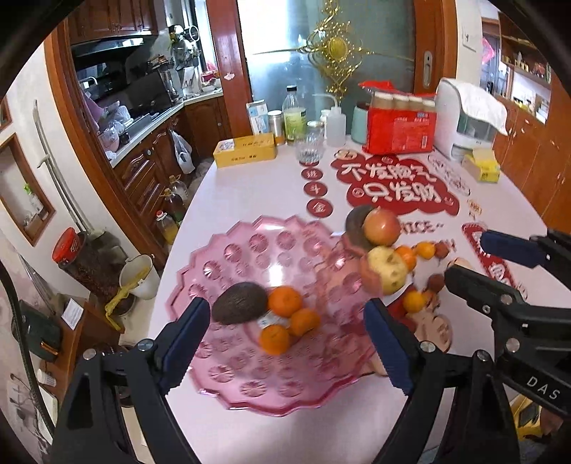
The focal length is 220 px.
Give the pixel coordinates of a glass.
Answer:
(309, 150)

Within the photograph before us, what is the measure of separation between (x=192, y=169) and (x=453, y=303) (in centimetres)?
197.7

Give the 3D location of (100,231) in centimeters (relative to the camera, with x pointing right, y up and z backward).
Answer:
(-109.3, 6.2, -97.1)

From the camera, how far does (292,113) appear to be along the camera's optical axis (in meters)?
0.580

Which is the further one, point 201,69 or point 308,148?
point 201,69

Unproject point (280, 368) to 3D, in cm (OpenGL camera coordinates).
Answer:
(-0.4, -15.6, -24.1)

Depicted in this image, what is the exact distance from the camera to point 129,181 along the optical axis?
1060 mm

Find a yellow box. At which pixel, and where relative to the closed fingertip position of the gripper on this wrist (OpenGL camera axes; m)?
[246,151], offset (-0.109, 0.297, -0.461)

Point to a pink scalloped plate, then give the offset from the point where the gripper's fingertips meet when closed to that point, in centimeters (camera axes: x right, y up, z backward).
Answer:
(249, 250), offset (-5.4, 2.2, -21.5)

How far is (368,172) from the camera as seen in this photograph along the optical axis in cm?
53.4

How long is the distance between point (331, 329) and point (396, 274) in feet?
0.382

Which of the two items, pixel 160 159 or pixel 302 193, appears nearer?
pixel 302 193

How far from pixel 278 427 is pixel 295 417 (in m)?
0.025

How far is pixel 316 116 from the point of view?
687 millimetres

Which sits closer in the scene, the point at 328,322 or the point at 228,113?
the point at 328,322

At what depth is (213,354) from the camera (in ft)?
0.794

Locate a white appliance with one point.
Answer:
(464,121)

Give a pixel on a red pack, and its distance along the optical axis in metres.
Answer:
[402, 130], 0.528 metres

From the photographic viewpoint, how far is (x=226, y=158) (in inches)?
23.68

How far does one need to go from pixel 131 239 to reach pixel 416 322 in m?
1.380

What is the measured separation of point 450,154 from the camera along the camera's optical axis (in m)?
0.556

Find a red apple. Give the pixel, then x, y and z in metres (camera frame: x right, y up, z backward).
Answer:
(381, 226), at (0.160, 0.026, -0.335)

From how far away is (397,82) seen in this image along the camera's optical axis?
56.0 centimetres
